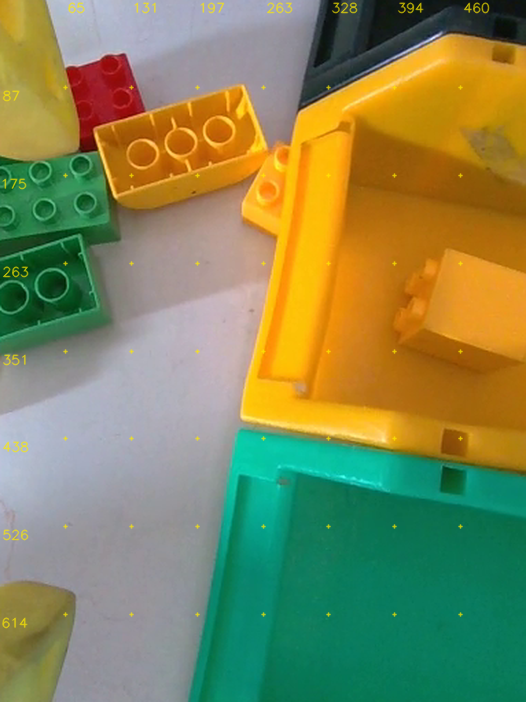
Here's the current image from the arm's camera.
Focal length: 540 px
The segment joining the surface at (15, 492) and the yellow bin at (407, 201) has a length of eight inches.
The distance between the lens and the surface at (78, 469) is eight inches.
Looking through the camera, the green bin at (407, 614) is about eight inches away.
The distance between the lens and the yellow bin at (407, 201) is nine inches.
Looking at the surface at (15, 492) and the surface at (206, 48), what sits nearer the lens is the surface at (15, 492).
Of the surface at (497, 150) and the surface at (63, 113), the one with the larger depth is the surface at (497, 150).
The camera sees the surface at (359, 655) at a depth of eight inches.
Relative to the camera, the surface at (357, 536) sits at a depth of eight inches.
